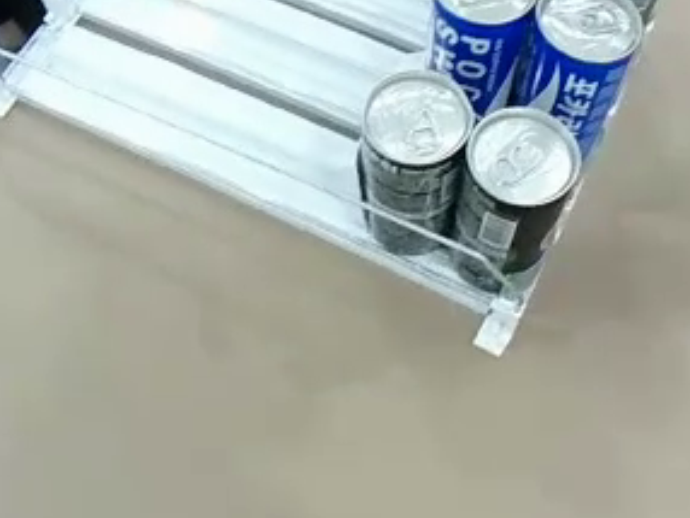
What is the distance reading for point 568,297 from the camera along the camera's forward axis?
0.494 m

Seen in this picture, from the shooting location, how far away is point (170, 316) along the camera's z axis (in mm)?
495

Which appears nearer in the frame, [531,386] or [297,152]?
[531,386]

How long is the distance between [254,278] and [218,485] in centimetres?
12.2

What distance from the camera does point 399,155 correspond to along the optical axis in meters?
0.394

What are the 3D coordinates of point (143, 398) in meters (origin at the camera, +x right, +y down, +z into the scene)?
(-0.114, 0.078, 0.477)

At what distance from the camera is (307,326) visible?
1.613 ft

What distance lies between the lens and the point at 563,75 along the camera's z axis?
40.6 cm

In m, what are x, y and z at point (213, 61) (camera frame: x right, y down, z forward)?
(-0.086, -0.130, 0.557)

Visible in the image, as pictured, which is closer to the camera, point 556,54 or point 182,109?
point 556,54

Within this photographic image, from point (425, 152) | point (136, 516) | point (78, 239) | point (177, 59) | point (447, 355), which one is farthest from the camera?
point (177, 59)

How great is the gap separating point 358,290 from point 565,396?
132 millimetres

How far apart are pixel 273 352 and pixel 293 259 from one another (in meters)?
0.058

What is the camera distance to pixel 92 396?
0.478 meters

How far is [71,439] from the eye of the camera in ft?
1.536

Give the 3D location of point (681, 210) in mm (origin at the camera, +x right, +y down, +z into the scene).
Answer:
(209, -32, 515)

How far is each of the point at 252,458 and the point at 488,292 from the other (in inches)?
6.30

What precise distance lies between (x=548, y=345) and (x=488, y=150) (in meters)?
0.142

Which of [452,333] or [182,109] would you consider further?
[182,109]

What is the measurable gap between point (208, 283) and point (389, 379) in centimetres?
12.0

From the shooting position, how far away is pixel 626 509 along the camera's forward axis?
44.5 centimetres

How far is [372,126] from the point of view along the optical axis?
399mm

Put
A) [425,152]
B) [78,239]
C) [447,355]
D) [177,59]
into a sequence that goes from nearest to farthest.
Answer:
[425,152] < [447,355] < [78,239] < [177,59]
